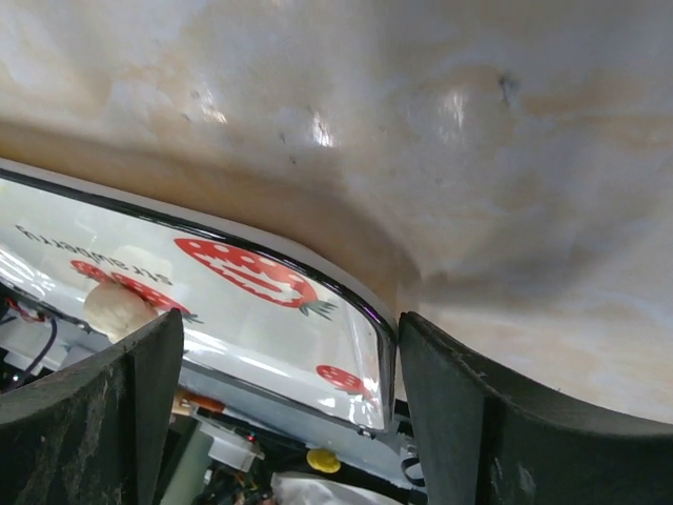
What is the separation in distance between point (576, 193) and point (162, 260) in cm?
16.2

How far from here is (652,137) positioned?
74mm

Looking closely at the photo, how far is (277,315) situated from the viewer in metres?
0.201

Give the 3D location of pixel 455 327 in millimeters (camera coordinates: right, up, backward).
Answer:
(41, -26, -163)

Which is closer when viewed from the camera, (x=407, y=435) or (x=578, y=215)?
(x=578, y=215)

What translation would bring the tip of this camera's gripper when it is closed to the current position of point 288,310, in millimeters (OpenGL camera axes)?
(-5, -3, -43)

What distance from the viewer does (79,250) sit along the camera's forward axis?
23.3cm

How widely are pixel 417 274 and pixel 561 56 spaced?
0.080 metres

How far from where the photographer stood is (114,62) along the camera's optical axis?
101 millimetres

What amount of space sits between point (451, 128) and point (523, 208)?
26 millimetres

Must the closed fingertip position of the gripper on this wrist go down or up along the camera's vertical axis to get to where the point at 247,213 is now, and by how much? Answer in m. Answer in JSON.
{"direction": "up", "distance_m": 0.034}

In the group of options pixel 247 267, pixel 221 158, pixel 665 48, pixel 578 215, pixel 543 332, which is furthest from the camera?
pixel 247 267

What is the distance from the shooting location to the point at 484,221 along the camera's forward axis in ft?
0.349

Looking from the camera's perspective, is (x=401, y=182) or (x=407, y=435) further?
(x=407, y=435)

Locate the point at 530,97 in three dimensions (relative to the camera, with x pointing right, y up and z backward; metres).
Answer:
(0.031, 0.025, -0.075)

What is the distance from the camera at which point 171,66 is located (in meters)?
0.096

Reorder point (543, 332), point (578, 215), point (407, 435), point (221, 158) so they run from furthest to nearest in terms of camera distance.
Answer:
point (407, 435), point (543, 332), point (221, 158), point (578, 215)

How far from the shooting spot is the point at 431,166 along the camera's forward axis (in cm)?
9.6

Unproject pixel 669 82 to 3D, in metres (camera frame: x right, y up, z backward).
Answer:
(0.046, 0.024, -0.066)

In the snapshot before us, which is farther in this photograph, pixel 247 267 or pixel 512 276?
pixel 247 267

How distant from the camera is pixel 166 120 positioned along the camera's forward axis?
114 millimetres

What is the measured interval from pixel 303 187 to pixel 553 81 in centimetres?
6.4

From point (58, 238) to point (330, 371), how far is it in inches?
6.39

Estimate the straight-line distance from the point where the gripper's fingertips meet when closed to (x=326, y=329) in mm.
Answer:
46

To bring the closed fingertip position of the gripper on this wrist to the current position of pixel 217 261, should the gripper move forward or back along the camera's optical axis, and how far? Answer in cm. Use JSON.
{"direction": "forward", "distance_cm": 2.3}

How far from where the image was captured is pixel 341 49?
79 millimetres

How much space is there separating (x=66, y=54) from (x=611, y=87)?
0.113 metres
